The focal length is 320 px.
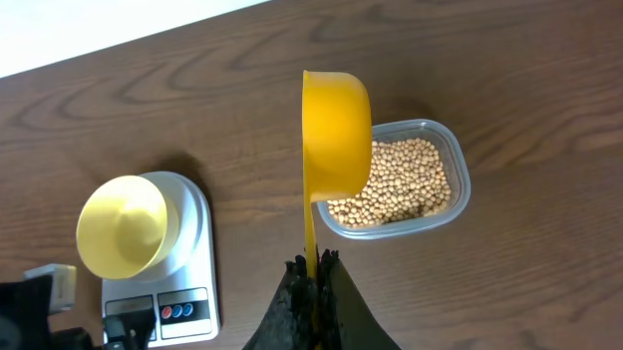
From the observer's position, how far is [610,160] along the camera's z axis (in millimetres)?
387

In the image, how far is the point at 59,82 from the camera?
21.67 inches

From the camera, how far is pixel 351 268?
1.305 ft

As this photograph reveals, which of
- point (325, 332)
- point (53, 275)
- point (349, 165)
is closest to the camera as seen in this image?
point (325, 332)

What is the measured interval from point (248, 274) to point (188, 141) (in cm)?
21.6

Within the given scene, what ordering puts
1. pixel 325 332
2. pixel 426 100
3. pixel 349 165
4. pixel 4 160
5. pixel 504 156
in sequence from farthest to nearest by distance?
pixel 4 160, pixel 426 100, pixel 504 156, pixel 349 165, pixel 325 332

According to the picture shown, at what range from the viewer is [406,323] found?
0.373 metres

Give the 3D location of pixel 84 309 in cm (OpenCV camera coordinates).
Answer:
(-31.1, 18.4, 43.5)

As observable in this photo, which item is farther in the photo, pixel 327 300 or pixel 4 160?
pixel 4 160

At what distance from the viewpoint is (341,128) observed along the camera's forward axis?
0.106 m

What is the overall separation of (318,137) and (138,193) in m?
0.369

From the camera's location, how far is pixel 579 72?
421 millimetres

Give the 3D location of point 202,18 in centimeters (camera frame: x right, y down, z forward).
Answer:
(-18.3, -26.3, 53.5)

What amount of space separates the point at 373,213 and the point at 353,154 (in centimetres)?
25.6

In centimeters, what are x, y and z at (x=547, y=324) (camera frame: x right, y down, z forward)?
(25.5, 16.1, 35.2)

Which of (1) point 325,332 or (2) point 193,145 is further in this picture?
(2) point 193,145

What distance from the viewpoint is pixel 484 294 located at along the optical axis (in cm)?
36.8

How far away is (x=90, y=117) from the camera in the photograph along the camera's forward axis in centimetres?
51.9

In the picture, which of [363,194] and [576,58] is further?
[576,58]

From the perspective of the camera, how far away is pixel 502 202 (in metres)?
0.392

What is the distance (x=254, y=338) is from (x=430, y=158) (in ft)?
1.165

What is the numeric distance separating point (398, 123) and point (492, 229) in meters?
0.173

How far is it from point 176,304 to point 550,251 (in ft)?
1.464
